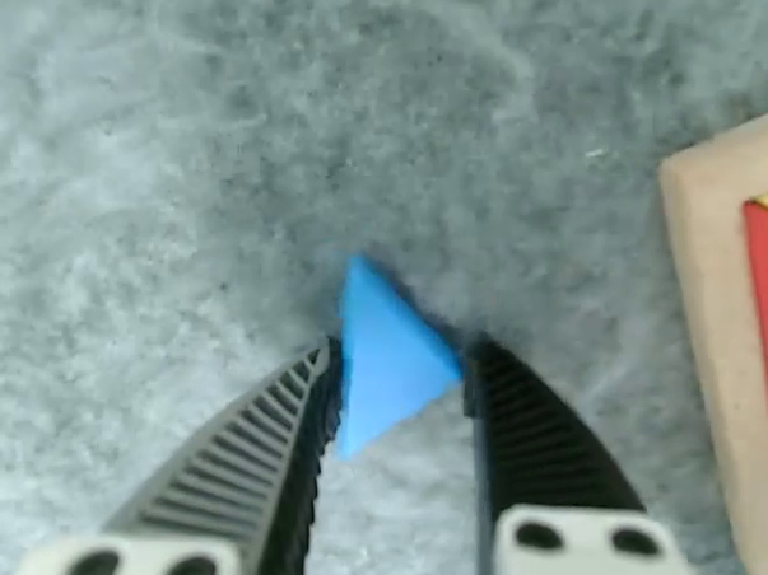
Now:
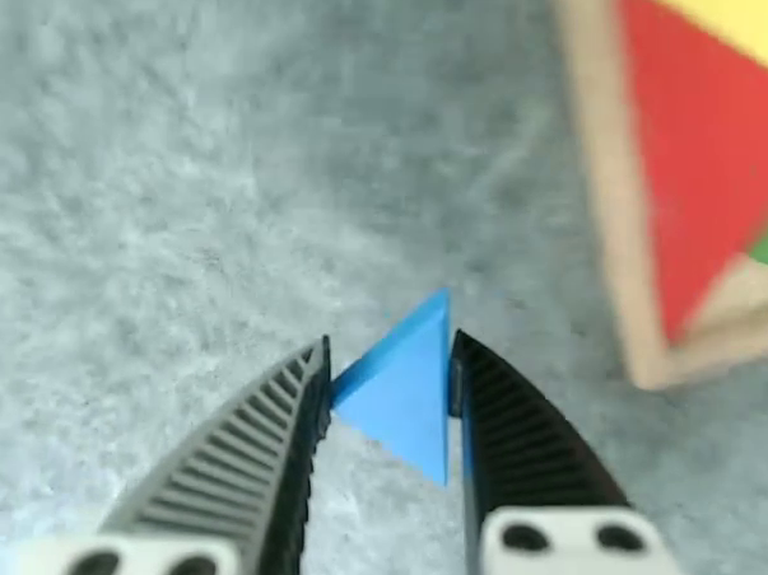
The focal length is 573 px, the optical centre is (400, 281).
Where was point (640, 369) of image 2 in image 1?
[759, 571]
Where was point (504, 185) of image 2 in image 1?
[616, 399]
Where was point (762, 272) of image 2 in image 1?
out of view
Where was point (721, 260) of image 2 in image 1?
out of view
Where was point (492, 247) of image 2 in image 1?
hidden
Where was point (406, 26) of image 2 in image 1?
[509, 254]
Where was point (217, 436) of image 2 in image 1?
on the gripper
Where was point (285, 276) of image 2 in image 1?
[359, 499]
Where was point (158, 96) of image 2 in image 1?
[212, 343]
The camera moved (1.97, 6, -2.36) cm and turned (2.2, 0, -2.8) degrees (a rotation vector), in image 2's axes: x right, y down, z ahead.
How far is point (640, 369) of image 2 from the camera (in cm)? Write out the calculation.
In image 1: (759, 571)
Lens distortion: small
With the camera's turn undone = (759, 571) rotated by (-2.2, 0, 2.8) degrees = (751, 617)
Disparity in y = 617 - 369 = 248 px
Pixels from centre = 617 - 281 = 336 px
Depth = (focal length * move down - pixels from centre * move ahead) / disparity = (573 * 6 - 336 * (-2.36)) / 248 = (3438 - (-792.96)) / 248 = 4230.96 / 248 = 17.1 cm
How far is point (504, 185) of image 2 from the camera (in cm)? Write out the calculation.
In image 1: (616, 399)
Lens distortion: small
With the camera's turn undone = (616, 399) rotated by (-2.2, 0, 2.8) degrees = (611, 433)
Disparity in y = 433 - 185 = 248 px
Pixels from centre = 433 - 281 = 152 px
Depth = (focal length * move down - pixels from centre * move ahead) / disparity = (573 * 6 - 152 * (-2.36)) / 248 = (3438 - (-358.72)) / 248 = 3796.72 / 248 = 15.3 cm
